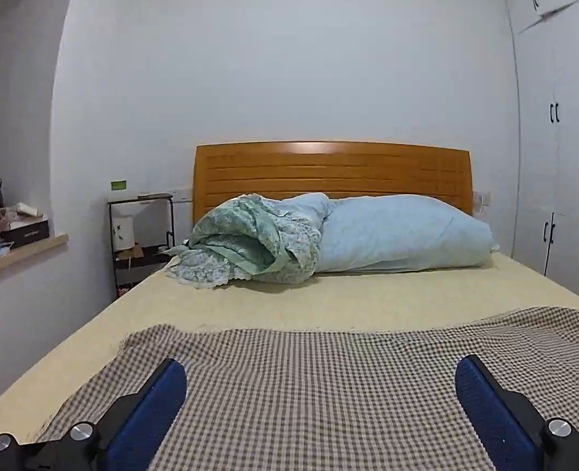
<question>Find the distance between the surface at [76, 362] and the surface at [68, 224]. Reply in plain English.</question>
<answer>They're about 1.2 m apart.</answer>
<question>The surface at [76, 187] from the surface at [378, 28], distance? Reply in plain English.</question>
<answer>2.1 m or so.</answer>
<question>From where the camera stands, is the surface at [378, 28] or the surface at [76, 362] closer? Reply in plain English.</question>
<answer>The surface at [76, 362] is closest.</answer>
<question>depth of the surface at [472, 113]
Reply in plain English.</question>
<answer>About 1.9 m.</answer>
<question>Estimate the camera's range to the surface at [549, 276]. Reply in plain English.</question>
<answer>It's 1.6 m away.</answer>
<question>What's the camera depth reading for the surface at [68, 224]? Reply in plain English.</question>
<answer>Maybe 1.5 m.</answer>
<question>Which is closest to the camera between the surface at [439, 443] and the surface at [76, 187]? Reply in plain English.</question>
<answer>The surface at [439, 443] is nearer the lens.</answer>
